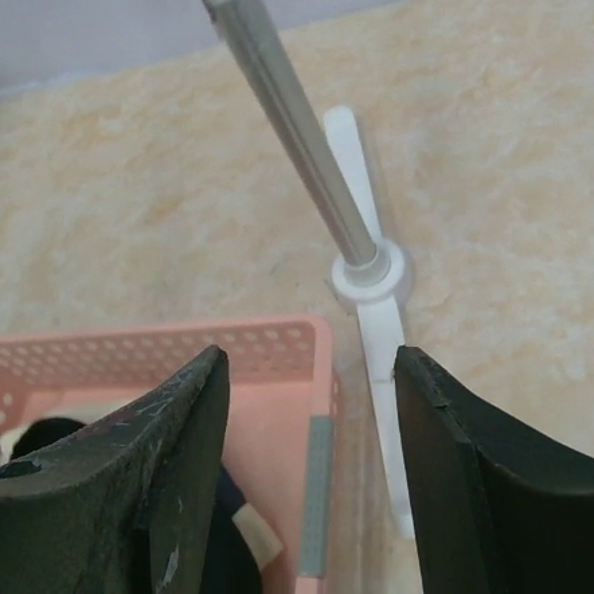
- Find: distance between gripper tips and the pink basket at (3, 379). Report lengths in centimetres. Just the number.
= 38.9
